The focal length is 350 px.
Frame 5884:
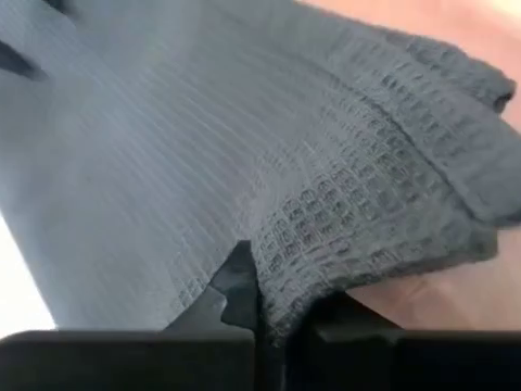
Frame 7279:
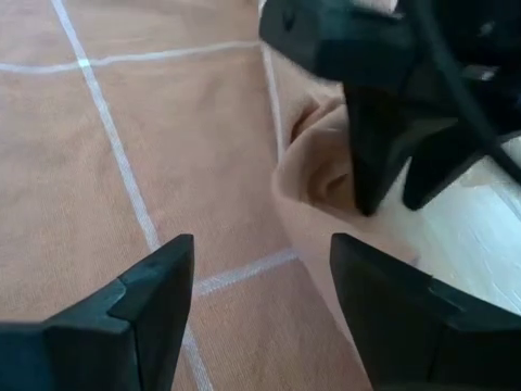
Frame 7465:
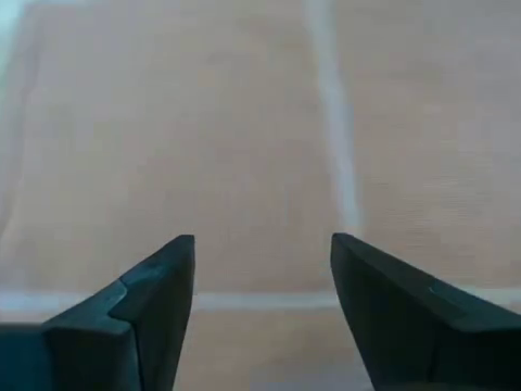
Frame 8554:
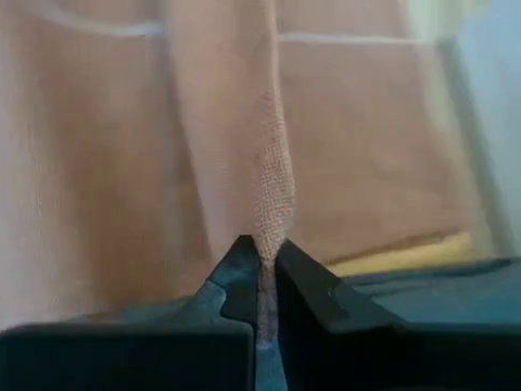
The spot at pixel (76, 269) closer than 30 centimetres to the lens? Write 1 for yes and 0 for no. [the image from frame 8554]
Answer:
1
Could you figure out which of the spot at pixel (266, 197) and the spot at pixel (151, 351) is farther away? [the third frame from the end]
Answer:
spot at pixel (266, 197)
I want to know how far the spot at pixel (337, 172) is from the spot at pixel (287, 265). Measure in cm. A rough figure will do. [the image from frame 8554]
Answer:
15
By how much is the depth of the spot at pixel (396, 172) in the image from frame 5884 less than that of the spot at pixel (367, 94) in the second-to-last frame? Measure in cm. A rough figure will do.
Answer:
7
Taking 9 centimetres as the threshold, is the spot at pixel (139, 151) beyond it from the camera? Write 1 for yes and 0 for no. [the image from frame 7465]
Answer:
1
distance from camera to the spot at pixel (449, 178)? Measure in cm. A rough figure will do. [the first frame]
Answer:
10
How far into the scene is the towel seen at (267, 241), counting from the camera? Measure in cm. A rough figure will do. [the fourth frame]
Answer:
10
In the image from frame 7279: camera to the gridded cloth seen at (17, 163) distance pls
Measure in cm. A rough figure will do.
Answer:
17
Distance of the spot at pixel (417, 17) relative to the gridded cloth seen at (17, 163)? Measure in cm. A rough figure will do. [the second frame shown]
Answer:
19
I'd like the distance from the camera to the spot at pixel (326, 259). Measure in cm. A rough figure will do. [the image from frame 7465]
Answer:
14
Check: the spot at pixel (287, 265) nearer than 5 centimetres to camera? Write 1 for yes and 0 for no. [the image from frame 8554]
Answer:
0
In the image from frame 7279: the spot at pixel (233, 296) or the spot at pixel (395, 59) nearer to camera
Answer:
spot at pixel (395, 59)
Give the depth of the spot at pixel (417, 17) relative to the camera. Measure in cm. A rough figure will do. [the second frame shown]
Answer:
11
